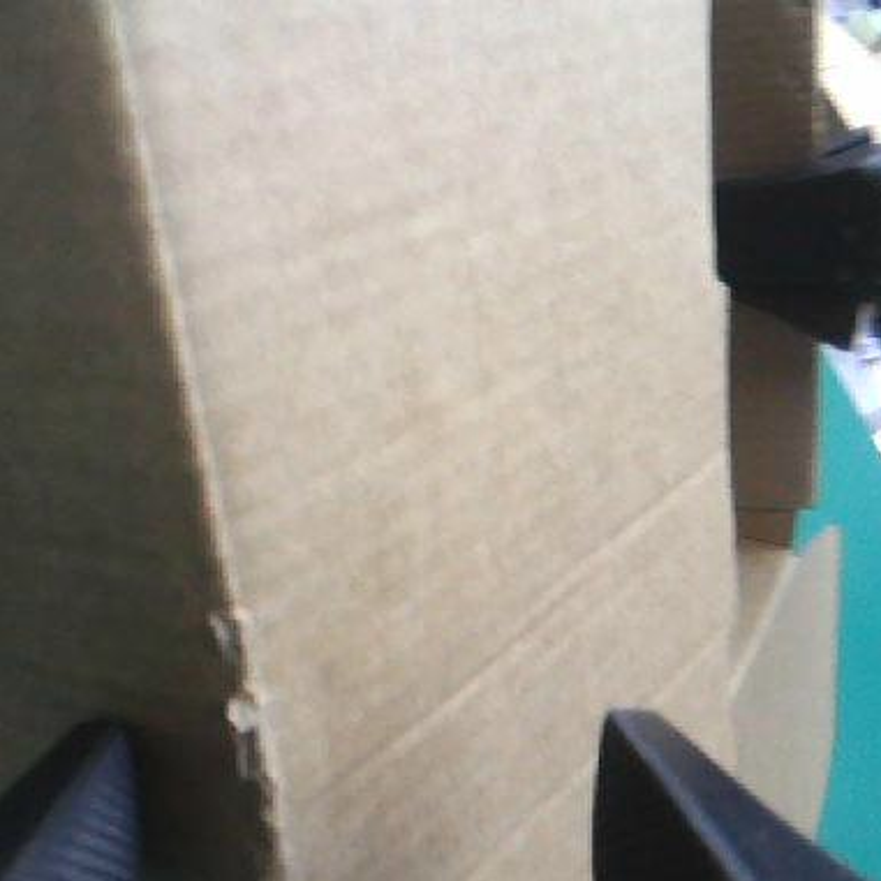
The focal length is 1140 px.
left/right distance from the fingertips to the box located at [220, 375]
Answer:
1.4 cm to the left, more or less.
